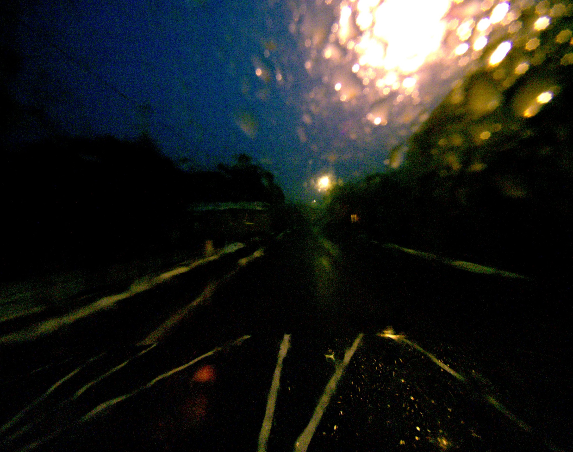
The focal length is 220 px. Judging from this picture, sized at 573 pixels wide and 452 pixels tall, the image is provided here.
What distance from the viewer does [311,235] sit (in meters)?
23.4

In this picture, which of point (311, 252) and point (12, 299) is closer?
point (12, 299)

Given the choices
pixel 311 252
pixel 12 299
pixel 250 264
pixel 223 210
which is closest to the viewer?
pixel 12 299

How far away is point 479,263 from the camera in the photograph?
7360 millimetres

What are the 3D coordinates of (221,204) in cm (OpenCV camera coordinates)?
(-635, -208, 2100)

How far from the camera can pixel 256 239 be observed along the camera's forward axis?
19.7 metres

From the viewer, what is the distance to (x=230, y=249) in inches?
574

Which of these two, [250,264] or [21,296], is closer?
[21,296]

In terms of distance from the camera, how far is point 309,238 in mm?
19961

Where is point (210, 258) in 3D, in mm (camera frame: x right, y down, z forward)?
(-3192, 1335, 9096)

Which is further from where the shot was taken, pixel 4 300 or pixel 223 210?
pixel 223 210

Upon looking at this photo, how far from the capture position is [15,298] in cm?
423

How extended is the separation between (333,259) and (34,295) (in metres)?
8.42

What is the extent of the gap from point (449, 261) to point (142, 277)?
32.4 ft

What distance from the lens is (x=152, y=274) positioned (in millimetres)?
5924

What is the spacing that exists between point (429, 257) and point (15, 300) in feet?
38.7

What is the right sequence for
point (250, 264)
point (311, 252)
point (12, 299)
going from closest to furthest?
point (12, 299)
point (250, 264)
point (311, 252)

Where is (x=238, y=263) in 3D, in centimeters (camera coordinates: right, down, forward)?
(-188, 146, 841)

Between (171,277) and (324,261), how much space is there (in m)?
5.46

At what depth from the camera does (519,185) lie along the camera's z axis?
8014 millimetres

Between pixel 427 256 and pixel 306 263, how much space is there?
5.00 meters

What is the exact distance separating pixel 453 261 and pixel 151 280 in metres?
9.63

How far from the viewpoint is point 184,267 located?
7069 mm
